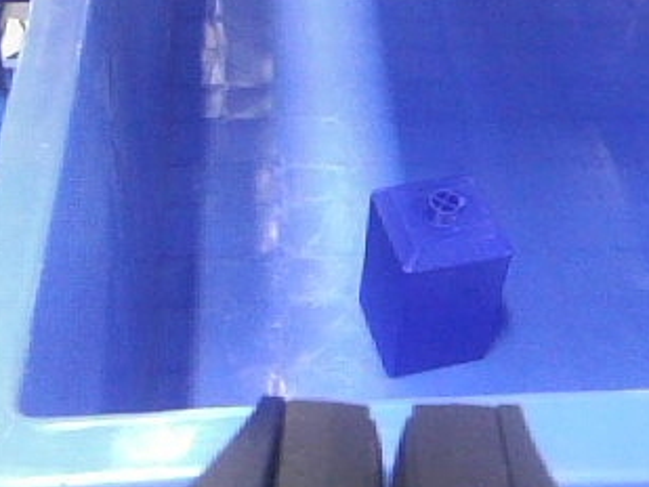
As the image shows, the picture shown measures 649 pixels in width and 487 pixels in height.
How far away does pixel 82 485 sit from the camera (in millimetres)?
220

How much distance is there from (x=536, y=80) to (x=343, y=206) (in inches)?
6.00

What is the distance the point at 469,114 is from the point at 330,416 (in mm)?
452

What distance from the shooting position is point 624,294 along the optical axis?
0.469 m

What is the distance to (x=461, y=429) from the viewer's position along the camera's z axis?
112 millimetres

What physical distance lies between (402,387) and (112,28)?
18.1 cm

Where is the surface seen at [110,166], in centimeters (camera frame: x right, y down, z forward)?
(-7.2, -2.6, 35.3)

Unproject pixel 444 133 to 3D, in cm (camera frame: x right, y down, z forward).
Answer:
(6.3, -5.8, 54.4)

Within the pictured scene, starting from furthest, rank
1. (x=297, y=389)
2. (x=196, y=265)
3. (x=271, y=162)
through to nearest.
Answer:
(x=271, y=162)
(x=196, y=265)
(x=297, y=389)

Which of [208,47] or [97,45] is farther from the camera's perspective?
[208,47]

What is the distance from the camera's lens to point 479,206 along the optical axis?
40.0 centimetres

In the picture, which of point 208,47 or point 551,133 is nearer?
point 551,133

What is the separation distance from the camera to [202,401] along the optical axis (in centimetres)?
41.7

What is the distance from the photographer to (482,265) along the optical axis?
0.388 metres

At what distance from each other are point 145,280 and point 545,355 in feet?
0.562

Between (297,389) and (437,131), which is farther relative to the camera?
(437,131)

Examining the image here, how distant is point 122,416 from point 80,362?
69 mm

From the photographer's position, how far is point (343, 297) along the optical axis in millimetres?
459

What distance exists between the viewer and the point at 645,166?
53.0 centimetres

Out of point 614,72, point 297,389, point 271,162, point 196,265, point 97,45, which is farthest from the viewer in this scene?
point 614,72

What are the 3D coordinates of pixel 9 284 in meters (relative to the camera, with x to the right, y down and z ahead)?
(-0.075, 0.010, 0.252)

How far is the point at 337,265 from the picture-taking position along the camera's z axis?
0.473m

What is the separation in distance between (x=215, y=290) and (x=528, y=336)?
0.455ft
